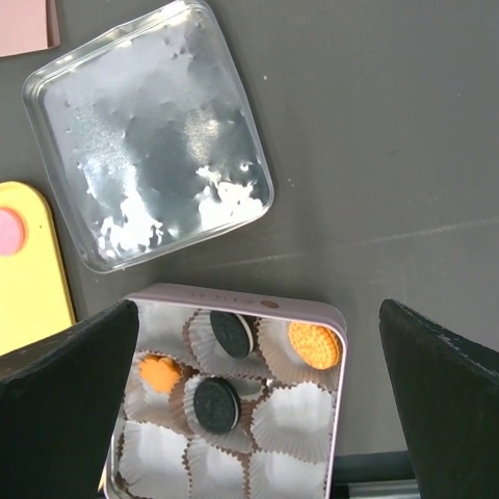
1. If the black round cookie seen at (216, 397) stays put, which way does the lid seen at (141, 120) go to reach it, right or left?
right
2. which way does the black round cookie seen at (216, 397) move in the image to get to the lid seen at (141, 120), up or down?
up
